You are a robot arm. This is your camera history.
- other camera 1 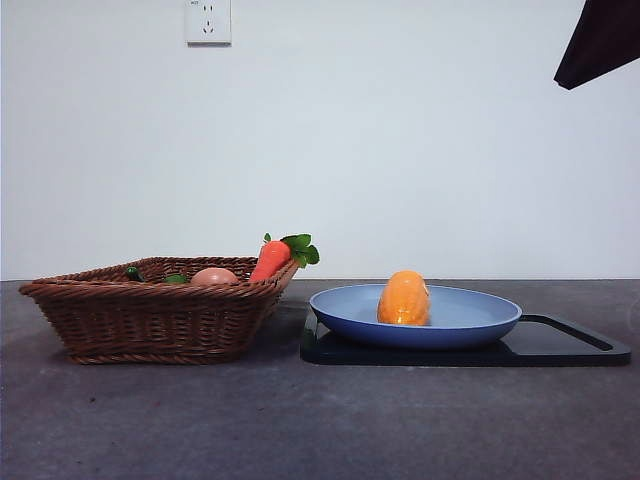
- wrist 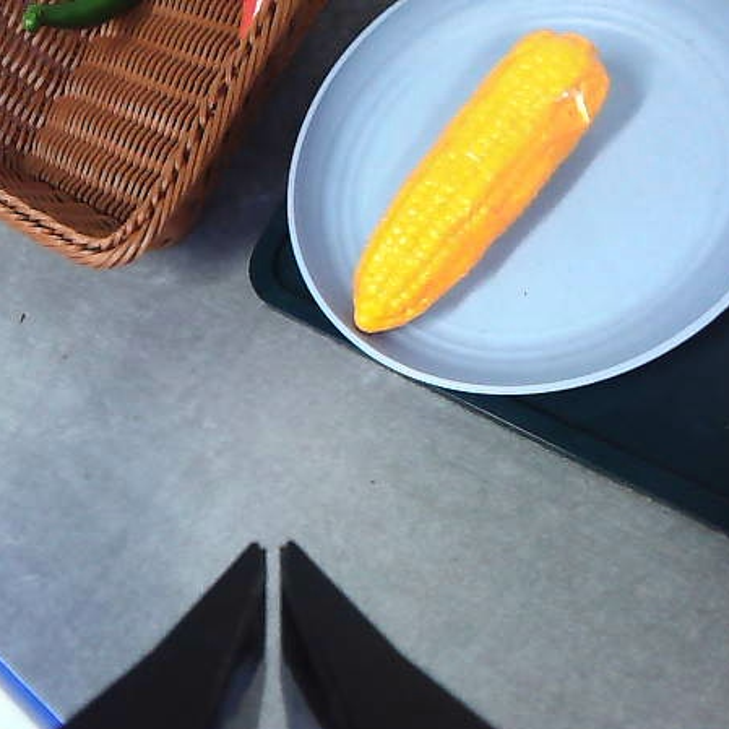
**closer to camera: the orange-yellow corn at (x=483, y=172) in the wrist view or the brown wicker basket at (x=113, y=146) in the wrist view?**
orange-yellow corn

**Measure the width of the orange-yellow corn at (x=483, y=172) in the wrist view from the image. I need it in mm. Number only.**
43

